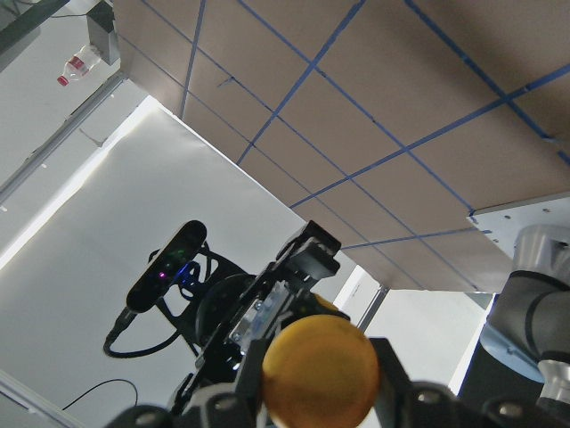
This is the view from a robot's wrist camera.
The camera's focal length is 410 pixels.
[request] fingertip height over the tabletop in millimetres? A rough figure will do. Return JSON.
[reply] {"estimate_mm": 459}
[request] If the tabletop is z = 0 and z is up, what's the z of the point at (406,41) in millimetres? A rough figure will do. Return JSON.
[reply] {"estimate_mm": 0}
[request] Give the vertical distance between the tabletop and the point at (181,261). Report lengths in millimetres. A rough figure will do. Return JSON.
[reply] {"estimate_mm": 446}
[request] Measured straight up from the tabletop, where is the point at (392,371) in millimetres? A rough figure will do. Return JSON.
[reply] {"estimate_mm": 450}
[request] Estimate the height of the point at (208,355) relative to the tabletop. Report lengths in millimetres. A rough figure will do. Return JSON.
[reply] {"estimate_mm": 486}
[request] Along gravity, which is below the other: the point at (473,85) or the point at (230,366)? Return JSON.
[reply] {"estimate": "point at (473,85)"}
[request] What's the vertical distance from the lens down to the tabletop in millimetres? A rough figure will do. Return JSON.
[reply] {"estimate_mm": 469}
